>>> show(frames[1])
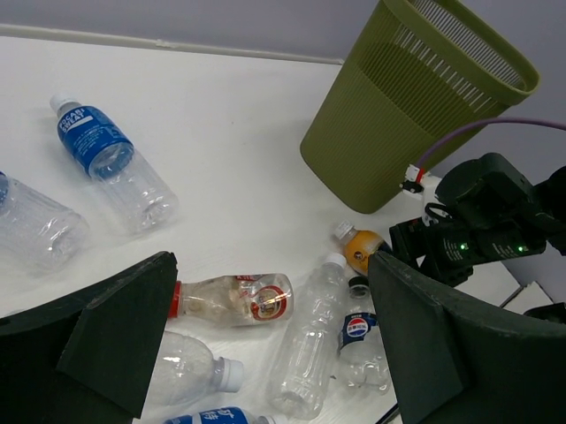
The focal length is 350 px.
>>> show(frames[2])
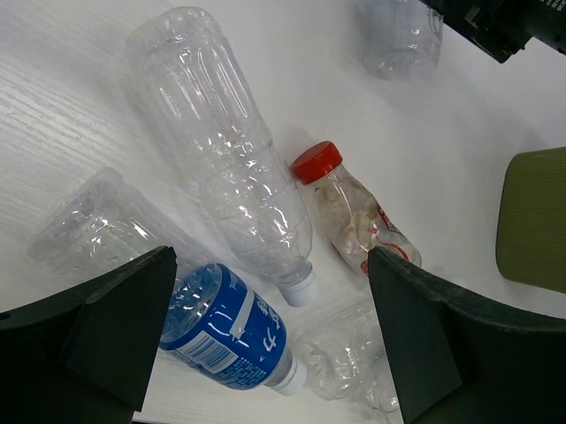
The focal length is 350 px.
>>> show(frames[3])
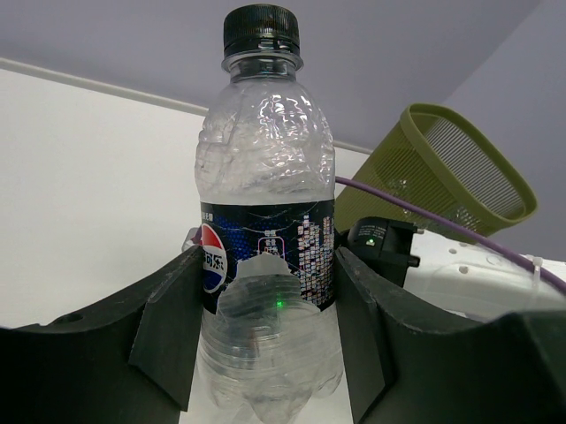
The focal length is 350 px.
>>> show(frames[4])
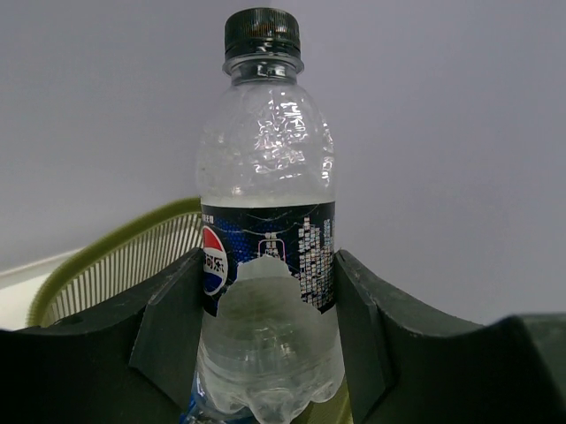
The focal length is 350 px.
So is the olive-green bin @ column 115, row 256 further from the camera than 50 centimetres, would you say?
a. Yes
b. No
b
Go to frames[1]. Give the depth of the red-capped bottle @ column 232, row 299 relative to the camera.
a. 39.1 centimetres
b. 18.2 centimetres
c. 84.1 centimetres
a
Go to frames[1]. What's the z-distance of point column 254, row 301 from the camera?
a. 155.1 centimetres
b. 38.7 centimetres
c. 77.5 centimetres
b
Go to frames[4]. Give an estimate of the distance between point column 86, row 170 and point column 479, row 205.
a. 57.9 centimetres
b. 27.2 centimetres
a
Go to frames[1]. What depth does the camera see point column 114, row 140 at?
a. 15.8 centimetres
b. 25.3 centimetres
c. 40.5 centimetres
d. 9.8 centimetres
c
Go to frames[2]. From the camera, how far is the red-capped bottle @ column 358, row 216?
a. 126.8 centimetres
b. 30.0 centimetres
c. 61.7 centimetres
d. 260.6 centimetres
b
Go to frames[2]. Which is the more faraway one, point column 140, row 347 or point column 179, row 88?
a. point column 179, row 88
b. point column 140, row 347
a
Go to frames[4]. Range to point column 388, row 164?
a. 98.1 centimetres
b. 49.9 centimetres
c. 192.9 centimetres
b
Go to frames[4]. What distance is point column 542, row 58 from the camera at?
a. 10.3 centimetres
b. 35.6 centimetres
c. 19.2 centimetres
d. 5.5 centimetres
b
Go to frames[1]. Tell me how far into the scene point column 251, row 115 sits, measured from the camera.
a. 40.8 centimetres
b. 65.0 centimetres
b
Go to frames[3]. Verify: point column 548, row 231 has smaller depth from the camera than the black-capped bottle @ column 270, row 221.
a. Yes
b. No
b
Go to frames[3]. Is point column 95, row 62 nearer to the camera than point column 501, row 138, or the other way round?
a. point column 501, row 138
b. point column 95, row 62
b
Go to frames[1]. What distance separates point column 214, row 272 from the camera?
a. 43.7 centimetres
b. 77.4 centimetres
a
